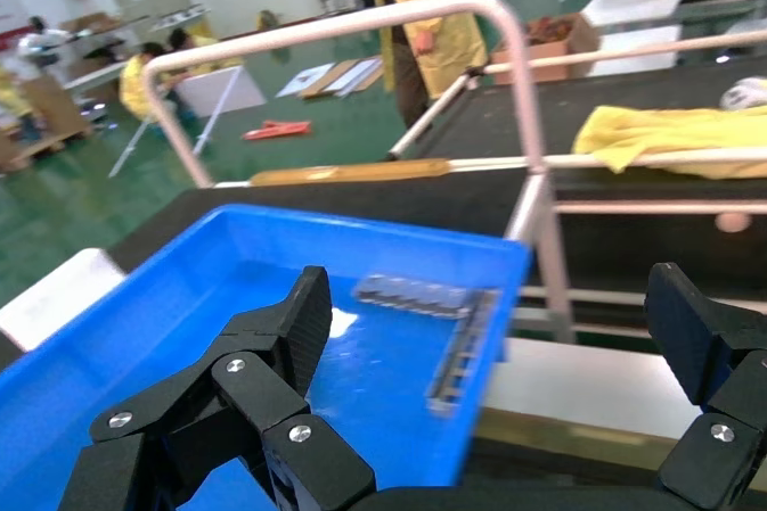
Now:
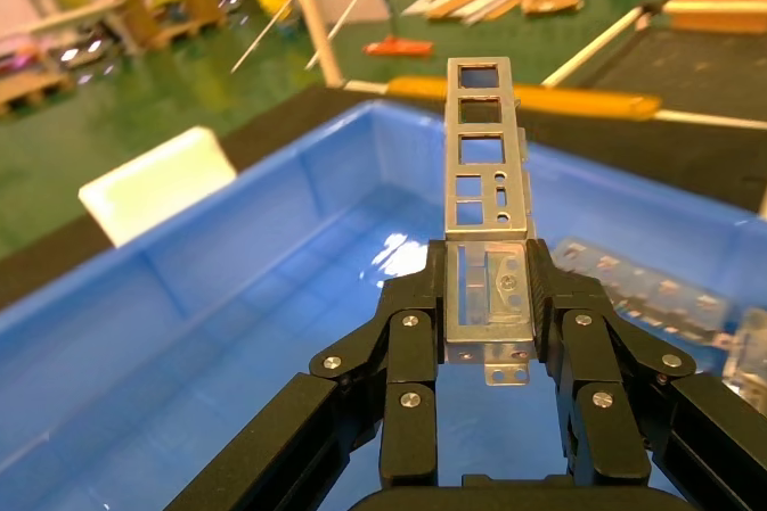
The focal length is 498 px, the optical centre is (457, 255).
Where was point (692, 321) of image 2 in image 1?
[444, 305]
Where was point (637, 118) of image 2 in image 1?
[436, 174]
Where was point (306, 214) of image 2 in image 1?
[184, 296]
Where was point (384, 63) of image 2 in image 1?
[265, 145]
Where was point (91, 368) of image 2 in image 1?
[35, 430]
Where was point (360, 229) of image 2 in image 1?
[230, 297]
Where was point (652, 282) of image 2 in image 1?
[423, 288]
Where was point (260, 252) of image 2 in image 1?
[153, 327]
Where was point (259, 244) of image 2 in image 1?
[151, 322]
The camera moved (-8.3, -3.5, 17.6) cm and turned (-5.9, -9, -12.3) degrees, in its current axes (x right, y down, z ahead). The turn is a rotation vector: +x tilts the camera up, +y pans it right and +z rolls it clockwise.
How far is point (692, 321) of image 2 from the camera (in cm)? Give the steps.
In image 1: (444, 305)
Lens distortion: small
Corrected for the turn = (444, 305) rotated by (5.9, 9, 12.3) degrees = (517, 258)
Disparity in x = 517 - 692 = -175 px
Pixels from centre = 517 - 457 = 60 px
Depth = (focal length * move right - pixels from centre * move ahead) / disparity = (498 * (-8.3) - 60 * 17.6) / (-175) = (-4133.4 - 1056) / (-175) = -5189.4 / (-175) = 29.7 cm
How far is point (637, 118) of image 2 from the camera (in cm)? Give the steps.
In image 1: (436, 174)
Lens distortion: small
Corrected for the turn = (436, 174) rotated by (5.9, 9, 12.3) degrees = (538, 125)
Disparity in x = 538 - 637 = -99 px
Pixels from centre = 538 - 457 = 81 px
Depth = (focal length * move right - pixels from centre * move ahead) / disparity = (498 * (-8.3) - 81 * 17.6) / (-99) = (-4133.4 - 1425.6) / (-99) = -5559 / (-99) = 56.2 cm
